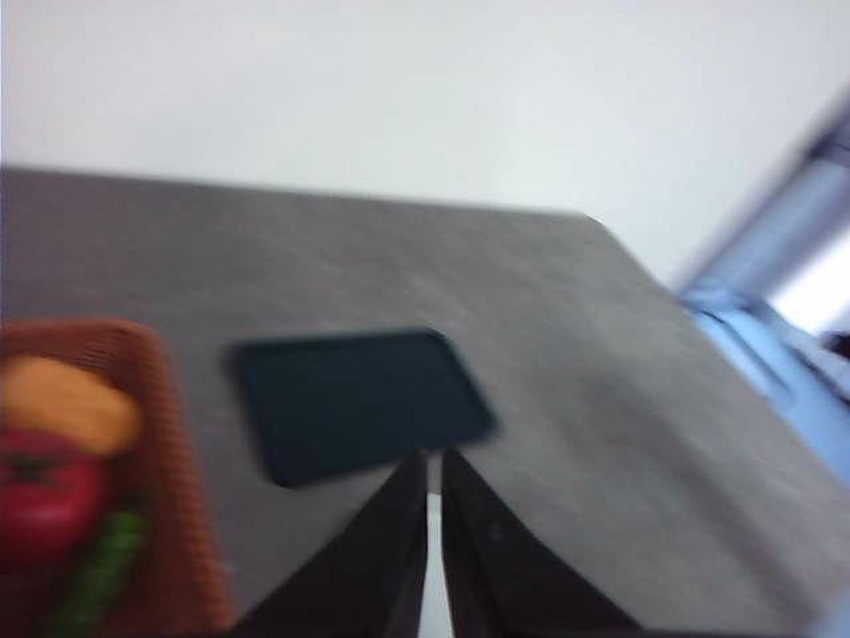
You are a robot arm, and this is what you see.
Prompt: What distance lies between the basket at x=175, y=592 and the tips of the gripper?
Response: The basket is 333 mm away.

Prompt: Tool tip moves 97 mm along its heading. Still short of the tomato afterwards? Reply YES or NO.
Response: YES

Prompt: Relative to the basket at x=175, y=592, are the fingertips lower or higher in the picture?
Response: The fingertips are higher in the picture.

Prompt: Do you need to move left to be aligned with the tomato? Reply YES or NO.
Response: YES

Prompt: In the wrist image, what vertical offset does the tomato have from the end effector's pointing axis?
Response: Roughly 149 mm down.

